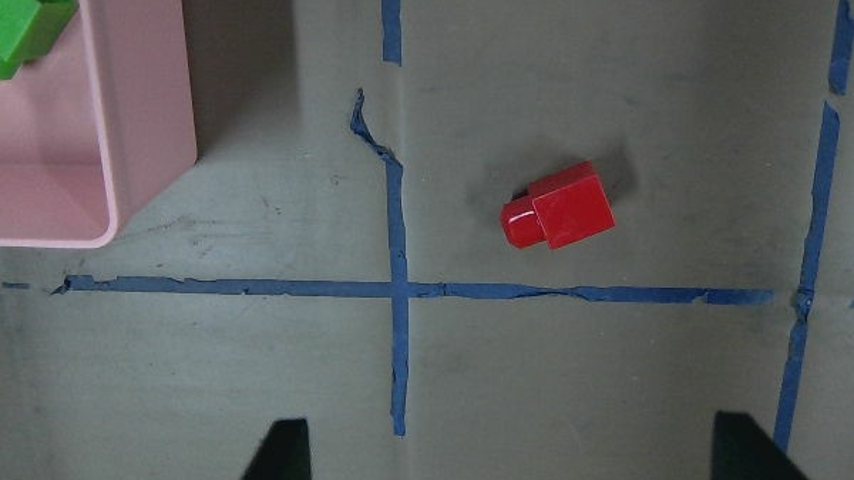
| the green block at pixel (36, 10) left-right offset from the fingertips | left 22.4 centimetres |
| the red block at pixel (564, 210) fingertip range | 19.6 centimetres |
| axial distance tip to the green block at pixel (36, 10) | 18.4 centimetres |
| the green block at pixel (36, 10) vert. offset from the gripper's centerline, wrist cam | up 12.9 centimetres |
